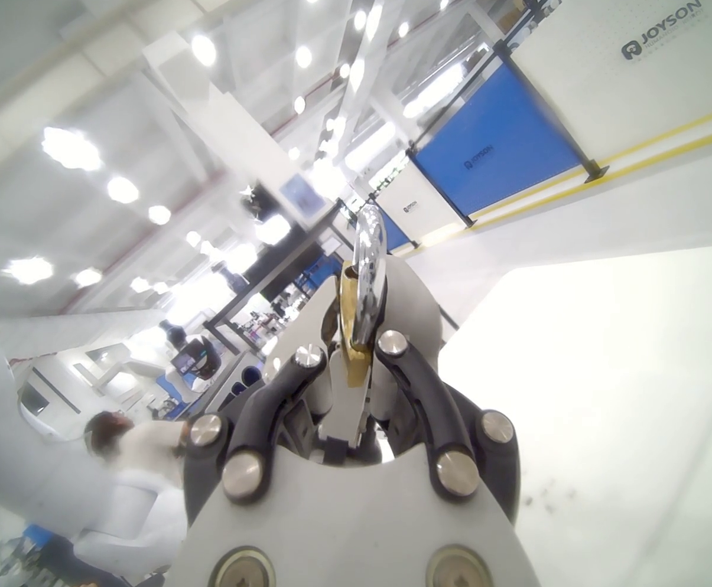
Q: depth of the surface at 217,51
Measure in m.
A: 2.896 m
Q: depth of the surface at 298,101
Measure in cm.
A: 446.2 cm
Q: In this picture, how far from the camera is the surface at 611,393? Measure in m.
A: 0.311 m
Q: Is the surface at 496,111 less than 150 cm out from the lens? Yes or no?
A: no
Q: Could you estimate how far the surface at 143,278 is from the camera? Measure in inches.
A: 207.1 in
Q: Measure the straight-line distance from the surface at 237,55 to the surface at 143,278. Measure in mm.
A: 4189 mm
